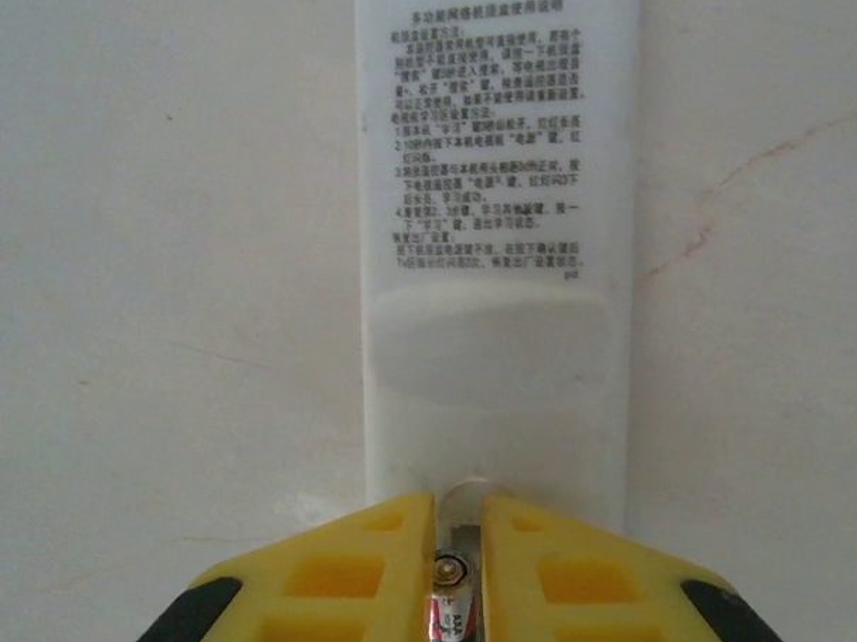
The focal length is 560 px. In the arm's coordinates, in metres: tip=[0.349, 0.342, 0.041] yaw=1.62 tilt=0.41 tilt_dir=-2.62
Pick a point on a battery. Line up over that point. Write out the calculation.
Battery: pixel (455, 591)
Spot straight below the gripper: (462, 511)
Gap right in the image ~ -0.001 m
Gap up in the image ~ -0.012 m
Image right, in the arm's axes = (cos(yaw), sin(yaw)) = (cos(1.62), sin(1.62)) = (-0.049, 0.999)
Image up, in the arm's axes = (-sin(yaw), cos(yaw)) = (-0.999, -0.049)
Move = gap right * image right + gap up * image up = -0.001 * (-0.049, 0.999) + (-0.012) * (-0.999, -0.049) = (0.012, 0.000) m
New position = tip + move = (0.349, 0.342) + (0.012, 0.000) = (0.361, 0.342) m
Distance to move = sqrt(0.012**2 + 0.000**2) = 0.012 m
Already lined up (within 0.02 m)? 0.012 < 0.02, so yes
